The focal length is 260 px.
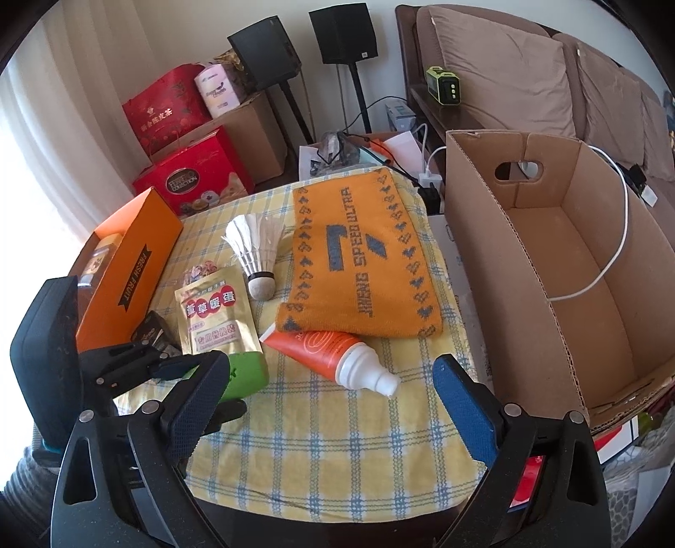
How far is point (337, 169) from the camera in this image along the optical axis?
59.9 cm

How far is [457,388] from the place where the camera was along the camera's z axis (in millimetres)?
84

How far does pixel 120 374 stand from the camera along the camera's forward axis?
0.139 m

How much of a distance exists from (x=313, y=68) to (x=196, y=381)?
3.452ft

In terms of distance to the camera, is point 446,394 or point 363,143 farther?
point 363,143

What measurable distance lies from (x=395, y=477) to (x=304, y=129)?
0.963 m

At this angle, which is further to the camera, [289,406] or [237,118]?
[237,118]

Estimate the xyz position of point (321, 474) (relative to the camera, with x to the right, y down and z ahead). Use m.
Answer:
(-0.006, 0.138, 0.146)

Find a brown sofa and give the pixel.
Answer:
[527,71]

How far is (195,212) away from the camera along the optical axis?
71.2 centimetres

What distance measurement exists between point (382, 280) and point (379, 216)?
81 millimetres

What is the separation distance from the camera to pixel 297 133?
0.905 m

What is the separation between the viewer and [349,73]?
2.445ft

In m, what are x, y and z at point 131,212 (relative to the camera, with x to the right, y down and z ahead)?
(-0.357, -0.122, 0.354)

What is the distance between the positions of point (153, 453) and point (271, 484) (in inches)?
5.84

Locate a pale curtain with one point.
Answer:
(46, 139)

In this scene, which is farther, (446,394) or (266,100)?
(266,100)

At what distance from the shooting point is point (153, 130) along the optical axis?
1.761ft

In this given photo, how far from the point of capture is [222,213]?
14.93 inches
